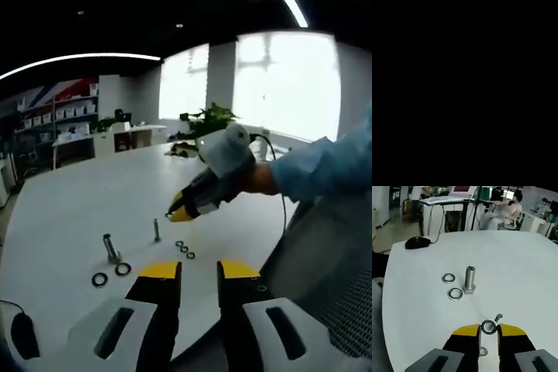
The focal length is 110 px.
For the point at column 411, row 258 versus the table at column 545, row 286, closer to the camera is the table at column 545, row 286.
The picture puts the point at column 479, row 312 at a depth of 0.226 meters.
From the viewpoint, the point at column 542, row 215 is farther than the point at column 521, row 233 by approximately 2.342 meters.
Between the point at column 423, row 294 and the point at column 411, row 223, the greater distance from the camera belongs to the point at column 411, row 223.
